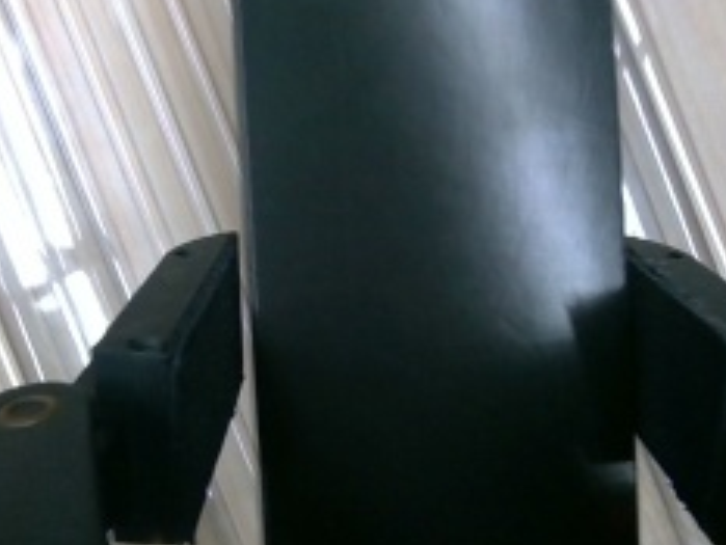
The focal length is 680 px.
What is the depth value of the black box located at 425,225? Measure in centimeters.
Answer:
8.4 centimeters, roughly.
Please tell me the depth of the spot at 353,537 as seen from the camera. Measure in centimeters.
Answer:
Roughly 8.4 centimeters from the viewpoint.
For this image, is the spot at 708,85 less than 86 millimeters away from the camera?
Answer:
No
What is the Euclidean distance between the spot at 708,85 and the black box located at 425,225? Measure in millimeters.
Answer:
98 millimeters or so.
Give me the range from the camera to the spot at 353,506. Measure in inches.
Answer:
Maybe 3.3 inches.
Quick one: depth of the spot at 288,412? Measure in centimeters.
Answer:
It's 8.4 centimeters away.
